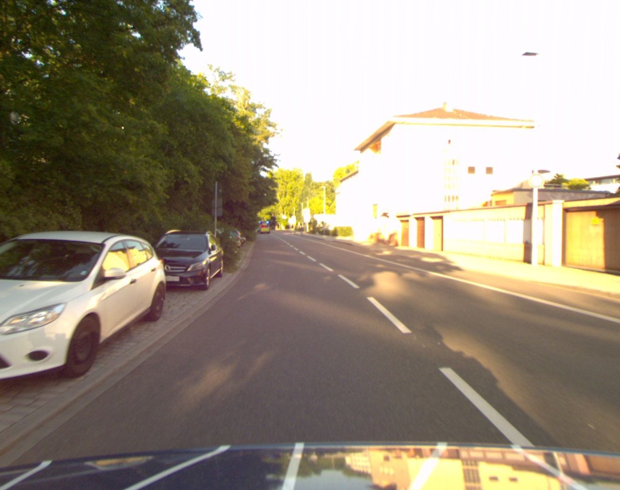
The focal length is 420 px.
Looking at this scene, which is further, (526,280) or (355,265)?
(355,265)

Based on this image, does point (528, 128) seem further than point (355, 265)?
Yes

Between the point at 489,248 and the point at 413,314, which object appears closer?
the point at 413,314

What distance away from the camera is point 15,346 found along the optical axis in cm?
377

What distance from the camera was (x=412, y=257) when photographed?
2427 cm

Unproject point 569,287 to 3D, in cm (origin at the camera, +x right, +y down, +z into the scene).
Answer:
(716, 117, 1190)

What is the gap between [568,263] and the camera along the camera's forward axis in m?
16.4

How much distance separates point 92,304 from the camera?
4723mm

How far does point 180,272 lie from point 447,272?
1061 centimetres

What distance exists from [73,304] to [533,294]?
1028 cm

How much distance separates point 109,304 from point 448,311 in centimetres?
598

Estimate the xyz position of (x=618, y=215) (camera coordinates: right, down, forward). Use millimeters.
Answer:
(10132, -984, 14109)

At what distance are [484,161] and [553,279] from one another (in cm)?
2490

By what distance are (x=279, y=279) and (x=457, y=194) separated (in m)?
26.7

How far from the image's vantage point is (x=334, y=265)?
58.3 feet

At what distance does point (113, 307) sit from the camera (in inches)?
204

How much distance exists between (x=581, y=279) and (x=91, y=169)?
14673mm

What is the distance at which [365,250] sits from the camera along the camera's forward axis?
98.7 feet

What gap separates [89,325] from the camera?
4483 millimetres

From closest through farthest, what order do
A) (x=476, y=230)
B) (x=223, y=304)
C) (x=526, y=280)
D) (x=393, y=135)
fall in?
(x=223, y=304) < (x=526, y=280) < (x=476, y=230) < (x=393, y=135)

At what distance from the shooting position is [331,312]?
8325mm

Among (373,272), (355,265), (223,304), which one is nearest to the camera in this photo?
(223,304)

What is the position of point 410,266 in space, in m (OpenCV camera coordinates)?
(4.28, 0.92, 18.37)
